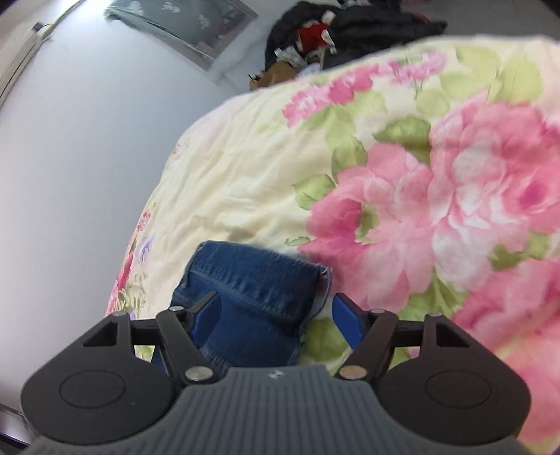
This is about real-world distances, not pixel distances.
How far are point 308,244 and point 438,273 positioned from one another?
0.12m

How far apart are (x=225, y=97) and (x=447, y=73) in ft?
6.63

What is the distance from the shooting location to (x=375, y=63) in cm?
21.0

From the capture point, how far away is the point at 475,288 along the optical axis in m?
0.11

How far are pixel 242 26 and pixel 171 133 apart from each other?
119.6 cm

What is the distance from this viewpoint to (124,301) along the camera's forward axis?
55.9cm

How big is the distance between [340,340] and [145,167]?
1783mm

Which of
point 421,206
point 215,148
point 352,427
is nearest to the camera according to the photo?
point 352,427

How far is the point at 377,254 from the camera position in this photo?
174 mm

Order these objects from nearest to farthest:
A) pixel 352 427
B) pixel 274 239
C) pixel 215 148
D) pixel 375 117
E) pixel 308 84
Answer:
pixel 352 427 → pixel 375 117 → pixel 274 239 → pixel 308 84 → pixel 215 148

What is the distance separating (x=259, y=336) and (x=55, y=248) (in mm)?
1861

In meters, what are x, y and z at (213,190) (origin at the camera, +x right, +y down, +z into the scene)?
(-0.098, -0.068, 0.397)

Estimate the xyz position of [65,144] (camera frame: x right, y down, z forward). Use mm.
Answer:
(-1387, -593, 1227)

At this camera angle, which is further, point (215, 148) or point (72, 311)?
point (72, 311)

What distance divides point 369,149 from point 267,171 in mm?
132

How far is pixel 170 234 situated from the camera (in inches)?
18.10

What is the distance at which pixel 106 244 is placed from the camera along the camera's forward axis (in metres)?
1.52

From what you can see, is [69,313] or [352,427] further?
[69,313]

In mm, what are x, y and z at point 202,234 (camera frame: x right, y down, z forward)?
(-111, -1, 383)

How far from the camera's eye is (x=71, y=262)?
138.5 centimetres

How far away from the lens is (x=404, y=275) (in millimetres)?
154

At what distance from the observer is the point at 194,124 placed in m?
0.65
